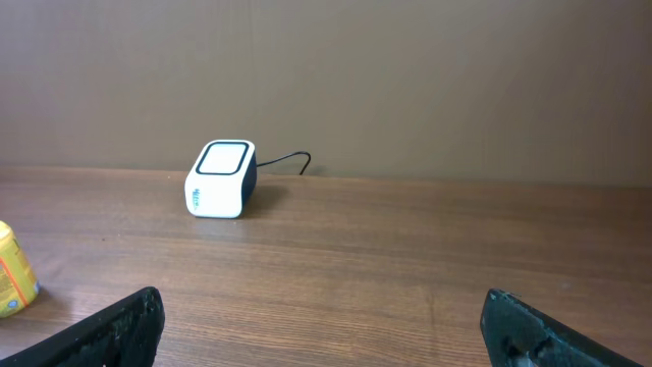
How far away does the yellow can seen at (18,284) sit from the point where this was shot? 0.339 meters
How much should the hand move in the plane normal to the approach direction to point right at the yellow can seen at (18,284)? 0.316 meters to the left and 0.166 meters down
